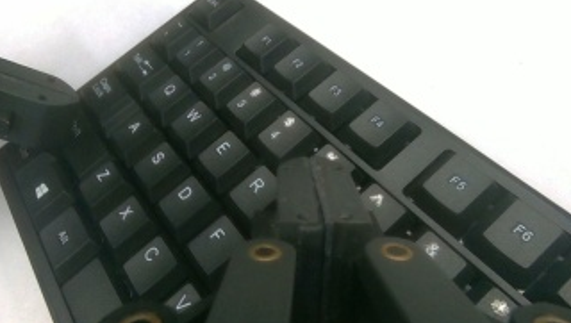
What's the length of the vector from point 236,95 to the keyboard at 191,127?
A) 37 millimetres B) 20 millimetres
B) 20 millimetres
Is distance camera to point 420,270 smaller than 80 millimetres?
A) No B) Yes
B) Yes
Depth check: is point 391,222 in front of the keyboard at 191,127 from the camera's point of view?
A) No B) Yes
B) Yes
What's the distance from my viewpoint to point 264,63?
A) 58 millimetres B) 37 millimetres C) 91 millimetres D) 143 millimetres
D) 143 millimetres
